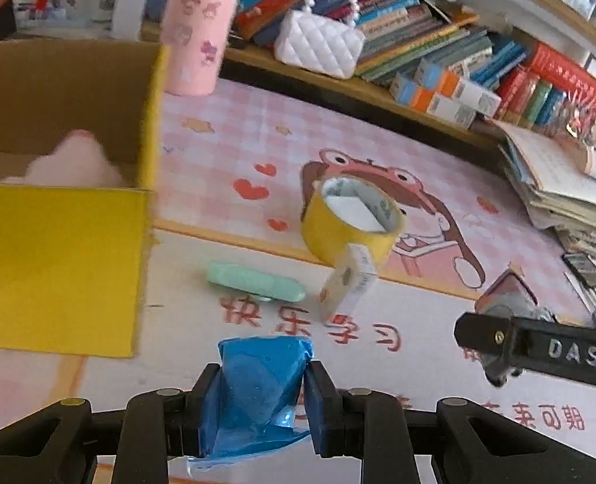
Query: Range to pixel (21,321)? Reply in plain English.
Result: Pixel (21,321) is at a depth of 0.195 m.
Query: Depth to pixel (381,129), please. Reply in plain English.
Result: In this image, the depth of pixel (381,129) is roughly 0.666 m.
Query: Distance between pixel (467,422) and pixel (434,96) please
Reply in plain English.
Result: The vector from pixel (467,422) to pixel (434,96) has a length of 0.684 m.
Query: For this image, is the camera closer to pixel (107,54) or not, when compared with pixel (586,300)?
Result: yes
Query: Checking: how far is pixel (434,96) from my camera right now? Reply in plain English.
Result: From where the picture was taken, pixel (434,96) is about 0.678 m away.
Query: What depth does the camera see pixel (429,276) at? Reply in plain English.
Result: Pixel (429,276) sits 0.406 m from the camera.
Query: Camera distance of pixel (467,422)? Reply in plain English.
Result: Measured from the camera, pixel (467,422) is 0.084 m away.
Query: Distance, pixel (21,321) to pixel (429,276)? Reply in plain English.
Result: The direct distance between pixel (21,321) and pixel (429,276) works out to 0.343 m.
